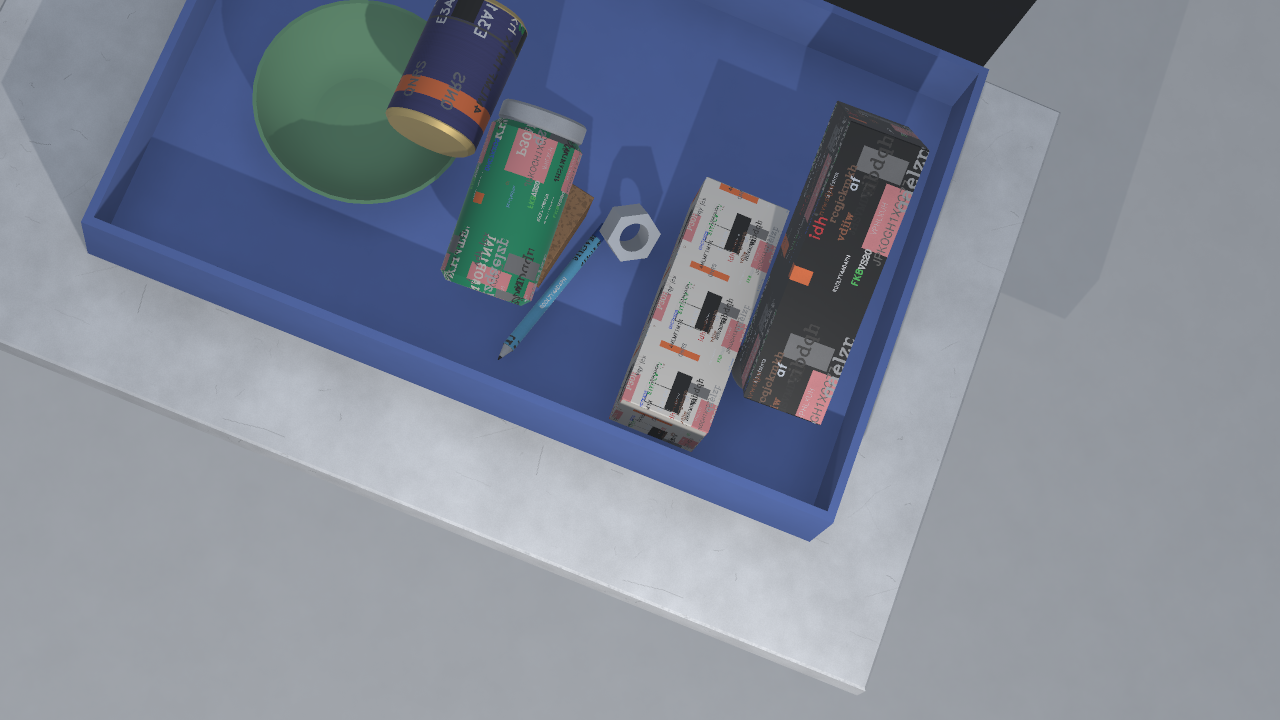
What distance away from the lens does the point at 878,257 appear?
62.27 inches

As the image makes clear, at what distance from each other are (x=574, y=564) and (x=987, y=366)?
3.891 ft

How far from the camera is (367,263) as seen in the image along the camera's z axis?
5.792 feet

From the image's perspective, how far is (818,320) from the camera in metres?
1.592

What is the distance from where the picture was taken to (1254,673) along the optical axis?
2759mm

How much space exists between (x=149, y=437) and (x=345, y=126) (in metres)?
0.930

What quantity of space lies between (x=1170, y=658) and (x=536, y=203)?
137.9 centimetres

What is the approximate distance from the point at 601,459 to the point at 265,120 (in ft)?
1.209

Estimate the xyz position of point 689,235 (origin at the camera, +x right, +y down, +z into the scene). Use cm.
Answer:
(3.8, -9.6, 174.6)

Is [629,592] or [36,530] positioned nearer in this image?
[629,592]

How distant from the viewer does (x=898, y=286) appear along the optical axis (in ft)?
5.871

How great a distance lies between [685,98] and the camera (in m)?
1.847

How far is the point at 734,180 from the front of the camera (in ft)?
6.020

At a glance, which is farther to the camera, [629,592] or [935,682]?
[935,682]

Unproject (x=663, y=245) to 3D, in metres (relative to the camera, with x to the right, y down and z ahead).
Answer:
(0.019, -0.092, 1.810)

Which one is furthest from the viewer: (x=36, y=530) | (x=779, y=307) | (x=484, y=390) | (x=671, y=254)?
(x=36, y=530)

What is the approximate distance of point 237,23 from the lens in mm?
1800
